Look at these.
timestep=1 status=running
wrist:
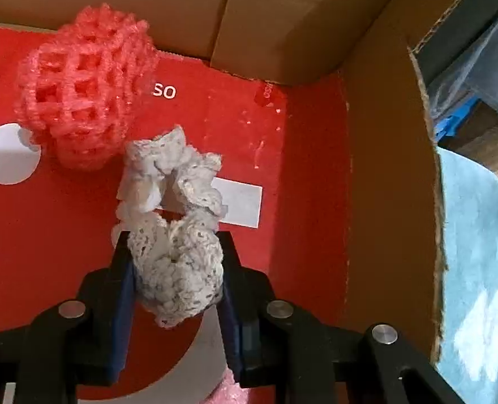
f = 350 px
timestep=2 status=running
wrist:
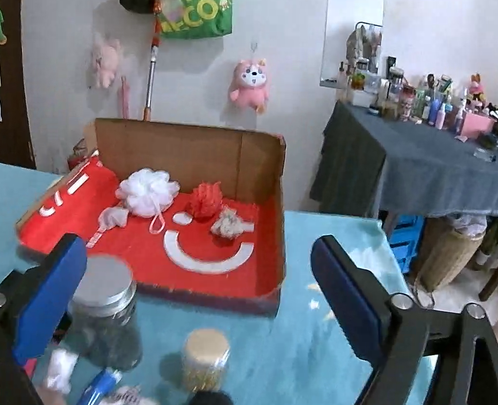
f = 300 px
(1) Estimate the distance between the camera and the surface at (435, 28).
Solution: About 1123 mm from the camera.
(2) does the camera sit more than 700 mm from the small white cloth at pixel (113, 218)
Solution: no
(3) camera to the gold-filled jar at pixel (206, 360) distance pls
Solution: The gold-filled jar at pixel (206, 360) sits about 217 mm away.
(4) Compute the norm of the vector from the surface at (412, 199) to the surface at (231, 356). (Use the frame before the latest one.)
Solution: I get 73 mm.
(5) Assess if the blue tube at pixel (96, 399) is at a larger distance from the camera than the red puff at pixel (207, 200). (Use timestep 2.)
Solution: no
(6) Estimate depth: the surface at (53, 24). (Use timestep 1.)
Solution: It's roughly 150 mm from the lens.
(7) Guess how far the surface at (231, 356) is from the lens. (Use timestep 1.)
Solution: About 79 mm from the camera.
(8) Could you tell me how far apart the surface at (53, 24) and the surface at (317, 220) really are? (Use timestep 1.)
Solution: ~171 mm
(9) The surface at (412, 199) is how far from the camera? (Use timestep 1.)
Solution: It's 106 mm away.
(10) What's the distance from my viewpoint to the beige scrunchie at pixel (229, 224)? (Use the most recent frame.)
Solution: About 445 mm from the camera.
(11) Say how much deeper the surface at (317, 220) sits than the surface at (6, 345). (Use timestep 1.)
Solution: 93 mm more distance.
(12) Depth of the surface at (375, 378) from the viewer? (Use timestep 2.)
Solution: I'd estimate 53 mm.
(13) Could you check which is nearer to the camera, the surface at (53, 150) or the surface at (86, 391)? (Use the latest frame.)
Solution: The surface at (86, 391), by the look of it.
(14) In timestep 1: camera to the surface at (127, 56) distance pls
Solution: 110 mm, roughly.
